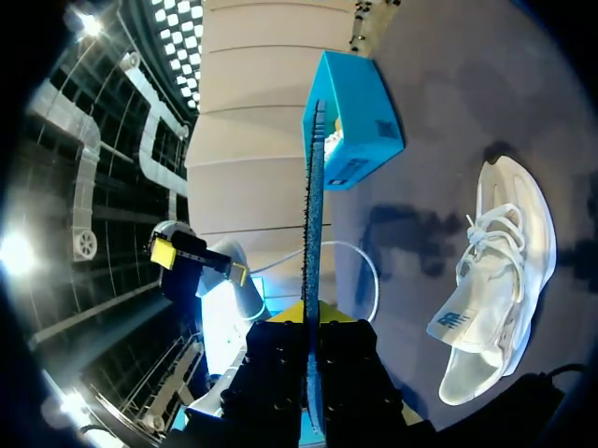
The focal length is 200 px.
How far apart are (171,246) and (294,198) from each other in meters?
1.701

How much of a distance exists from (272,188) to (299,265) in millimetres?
829

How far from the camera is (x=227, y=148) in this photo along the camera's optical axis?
162.7cm

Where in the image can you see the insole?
(313, 206)

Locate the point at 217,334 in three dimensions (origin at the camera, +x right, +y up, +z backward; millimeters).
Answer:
(-883, -976, -1483)

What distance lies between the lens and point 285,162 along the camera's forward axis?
1.738 m

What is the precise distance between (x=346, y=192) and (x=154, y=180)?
5.711 m

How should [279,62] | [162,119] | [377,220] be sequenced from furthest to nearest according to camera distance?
[162,119]
[279,62]
[377,220]

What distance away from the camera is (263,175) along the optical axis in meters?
1.725

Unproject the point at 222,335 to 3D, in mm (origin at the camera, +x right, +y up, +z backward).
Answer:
(-829, -982, -1493)

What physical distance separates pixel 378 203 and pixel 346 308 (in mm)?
512

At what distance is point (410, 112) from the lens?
31.0cm

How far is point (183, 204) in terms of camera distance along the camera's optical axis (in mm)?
5644

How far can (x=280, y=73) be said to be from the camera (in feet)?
5.276

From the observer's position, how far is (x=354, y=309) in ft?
2.307

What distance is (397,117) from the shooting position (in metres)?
0.355

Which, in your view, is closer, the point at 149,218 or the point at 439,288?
the point at 439,288

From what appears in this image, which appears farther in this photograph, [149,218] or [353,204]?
[149,218]
